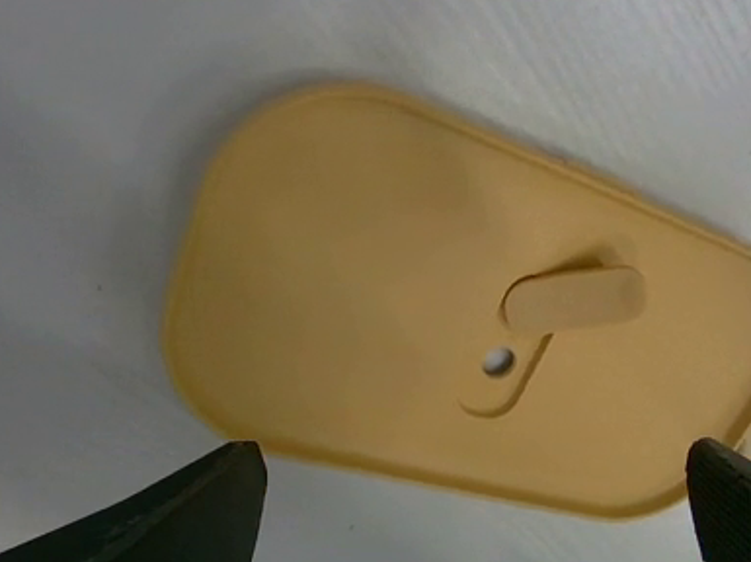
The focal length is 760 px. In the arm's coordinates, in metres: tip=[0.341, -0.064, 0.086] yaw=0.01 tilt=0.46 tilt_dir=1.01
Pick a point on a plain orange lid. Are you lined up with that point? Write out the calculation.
Plain orange lid: pixel (473, 303)
Spot straight below the gripper: (408, 323)
Offset right in the image ≈ 0.018 m
Offset up in the image ≈ 0.004 m
Image right, in the arm's axes = (cos(yaw), sin(yaw)) = (cos(0.01), sin(0.01)) = (1.000, 0.010)
Image up, in the arm's axes = (-sin(yaw), cos(yaw)) = (-0.010, 1.000)
Move = offset right * image right + offset up * image up = 0.018 * (1.000, 0.010) + 0.004 * (-0.010, 1.000) = (0.018, 0.004) m
Target = tip + move = (0.341, -0.064) + (0.018, 0.004) = (0.359, -0.060) m
Length of the move = sqrt(0.018^2 + 0.004^2) = 0.018 m
Lined up (within 0.02 m)? 0.018 < 0.02, so yes
